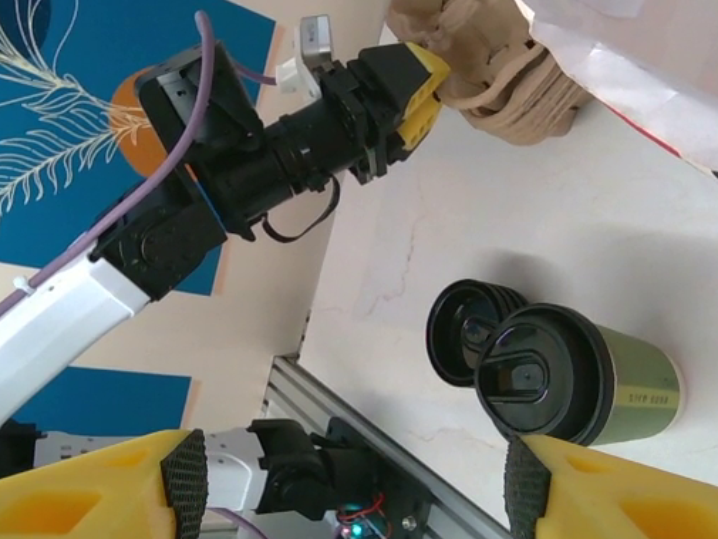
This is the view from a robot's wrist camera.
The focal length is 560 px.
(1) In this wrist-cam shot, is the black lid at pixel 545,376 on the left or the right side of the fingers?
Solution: Right
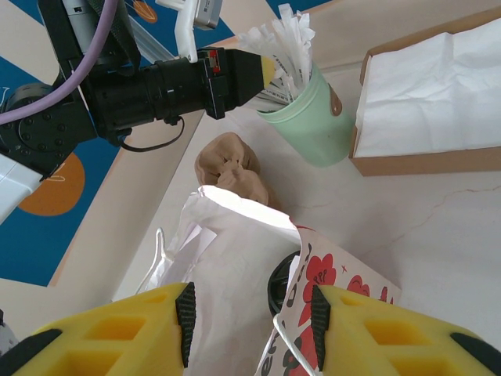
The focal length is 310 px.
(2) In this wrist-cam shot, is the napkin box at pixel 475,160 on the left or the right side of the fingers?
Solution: Right
